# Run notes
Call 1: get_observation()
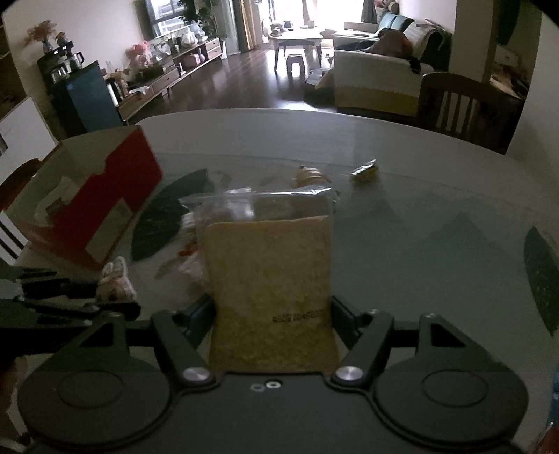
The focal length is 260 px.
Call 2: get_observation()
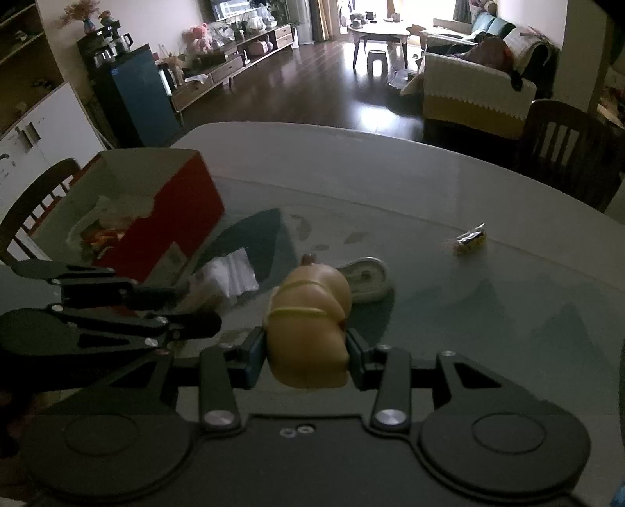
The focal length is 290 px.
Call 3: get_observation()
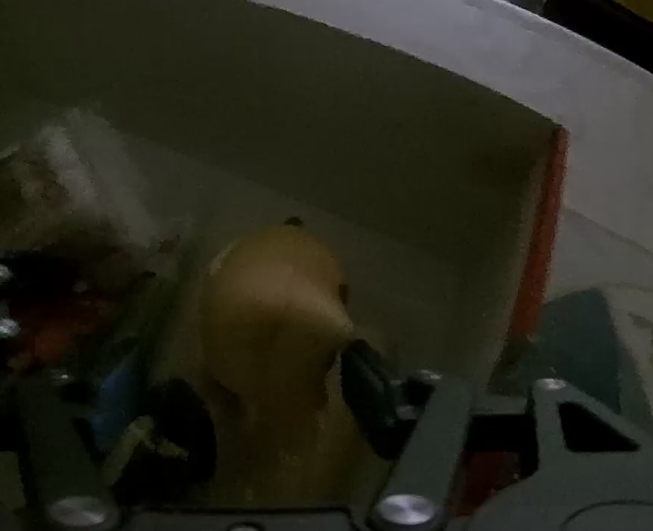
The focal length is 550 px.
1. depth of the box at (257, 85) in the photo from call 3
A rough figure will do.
~218 millimetres
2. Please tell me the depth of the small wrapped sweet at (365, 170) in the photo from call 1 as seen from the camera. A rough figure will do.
~327 millimetres
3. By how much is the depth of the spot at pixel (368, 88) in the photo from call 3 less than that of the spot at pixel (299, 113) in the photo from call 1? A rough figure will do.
265 millimetres
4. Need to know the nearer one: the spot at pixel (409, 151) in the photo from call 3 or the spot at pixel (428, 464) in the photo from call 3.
the spot at pixel (428, 464) in the photo from call 3
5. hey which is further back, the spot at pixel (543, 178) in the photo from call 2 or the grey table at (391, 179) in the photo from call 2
the spot at pixel (543, 178) in the photo from call 2
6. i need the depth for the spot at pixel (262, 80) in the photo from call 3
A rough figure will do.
~214 millimetres
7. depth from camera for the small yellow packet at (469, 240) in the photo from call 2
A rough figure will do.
~289 millimetres
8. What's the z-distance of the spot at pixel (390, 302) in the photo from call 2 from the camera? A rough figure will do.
~275 millimetres
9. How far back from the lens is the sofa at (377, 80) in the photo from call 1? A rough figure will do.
~1324 millimetres
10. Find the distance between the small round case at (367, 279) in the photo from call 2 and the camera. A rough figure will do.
~287 millimetres
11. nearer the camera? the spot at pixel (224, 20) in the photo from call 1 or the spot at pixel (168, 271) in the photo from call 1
the spot at pixel (168, 271) in the photo from call 1
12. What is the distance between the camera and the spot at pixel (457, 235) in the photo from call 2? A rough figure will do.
~302 millimetres
